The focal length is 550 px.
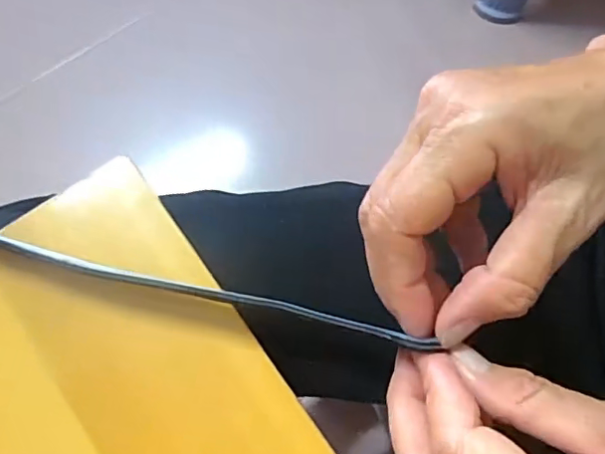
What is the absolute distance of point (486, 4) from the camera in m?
0.84

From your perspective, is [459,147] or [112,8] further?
[112,8]

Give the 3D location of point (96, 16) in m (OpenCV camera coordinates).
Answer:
(-0.380, -0.388, 1.029)

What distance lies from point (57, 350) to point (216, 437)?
0.08m

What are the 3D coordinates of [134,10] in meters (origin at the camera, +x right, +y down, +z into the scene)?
(-0.309, -0.399, 1.026)

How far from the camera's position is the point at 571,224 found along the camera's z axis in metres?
0.17

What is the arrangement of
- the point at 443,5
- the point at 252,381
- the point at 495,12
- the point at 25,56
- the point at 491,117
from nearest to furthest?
the point at 491,117, the point at 252,381, the point at 495,12, the point at 443,5, the point at 25,56

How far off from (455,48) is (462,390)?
3.078ft

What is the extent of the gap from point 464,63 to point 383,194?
933mm

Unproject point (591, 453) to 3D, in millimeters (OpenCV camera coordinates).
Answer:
(87, 68, 165)

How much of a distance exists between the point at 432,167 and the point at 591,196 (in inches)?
2.01

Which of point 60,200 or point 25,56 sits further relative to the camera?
point 25,56

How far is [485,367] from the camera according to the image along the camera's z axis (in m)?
0.19

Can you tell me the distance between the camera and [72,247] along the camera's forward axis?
0.787 feet

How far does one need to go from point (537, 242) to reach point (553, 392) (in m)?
0.05

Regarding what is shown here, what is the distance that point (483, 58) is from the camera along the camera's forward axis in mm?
1011

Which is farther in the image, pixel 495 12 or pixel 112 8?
pixel 112 8

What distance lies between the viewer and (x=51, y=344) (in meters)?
0.23

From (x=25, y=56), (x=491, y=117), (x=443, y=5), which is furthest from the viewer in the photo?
(x=25, y=56)

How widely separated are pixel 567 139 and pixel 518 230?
0.03 metres

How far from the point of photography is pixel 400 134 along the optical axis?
1.12 metres

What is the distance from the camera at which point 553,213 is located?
0.17 meters

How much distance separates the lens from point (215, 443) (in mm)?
221
